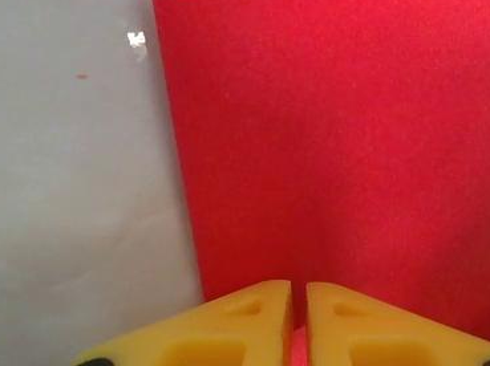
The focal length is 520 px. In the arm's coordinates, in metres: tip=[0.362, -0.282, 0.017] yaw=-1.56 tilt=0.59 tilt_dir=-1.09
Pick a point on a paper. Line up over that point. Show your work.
Paper: pixel (384, 138)
Spot straight below the gripper: (297, 303)
Error right in the image: about 0.017 m
Error up in the image: about 0.029 m
Image right, in the arm's axes = (cos(yaw), sin(yaw)) = (cos(-1.56), sin(-1.56)) = (0.011, -1.000)
Image up, in the arm's axes = (-sin(yaw), cos(yaw)) = (1.000, 0.011)
Move = error right * image right + error up * image up = 0.017 * (0.011, -1.000) + 0.029 * (1.000, 0.011) = (0.029, -0.017) m
Goal = tip + move = (0.362, -0.282) + (0.029, -0.017) = (0.391, -0.299) m
Length of the move = sqrt(0.029^2 + (-0.017)^2) = 0.034 m
Lined up before moving (within 0.02 m)? 0.034 >= 0.02, so no
